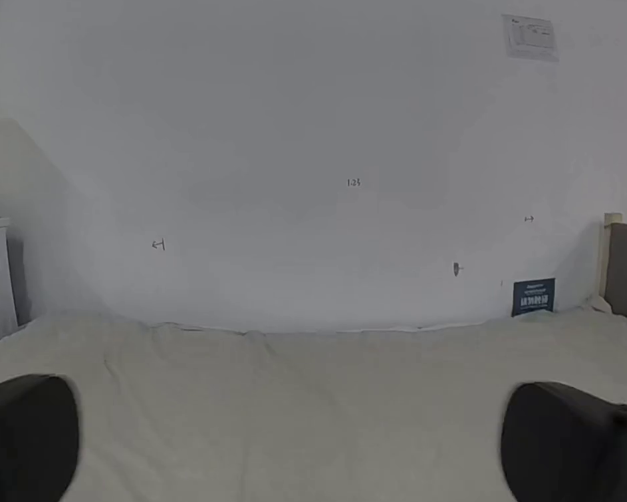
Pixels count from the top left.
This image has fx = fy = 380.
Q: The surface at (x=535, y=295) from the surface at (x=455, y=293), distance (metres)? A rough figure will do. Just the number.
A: 0.3
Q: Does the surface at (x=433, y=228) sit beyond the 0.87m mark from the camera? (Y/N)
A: Y.
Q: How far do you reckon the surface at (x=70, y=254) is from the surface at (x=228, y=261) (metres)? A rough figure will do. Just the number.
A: 0.6
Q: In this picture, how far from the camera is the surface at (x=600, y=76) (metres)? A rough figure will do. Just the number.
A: 1.1
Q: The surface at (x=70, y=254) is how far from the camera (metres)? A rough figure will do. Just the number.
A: 1.2
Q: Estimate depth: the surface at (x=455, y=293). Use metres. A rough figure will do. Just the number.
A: 1.2
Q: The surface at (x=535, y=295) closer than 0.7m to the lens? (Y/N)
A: N.
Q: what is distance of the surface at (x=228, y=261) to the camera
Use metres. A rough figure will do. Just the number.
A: 1.2
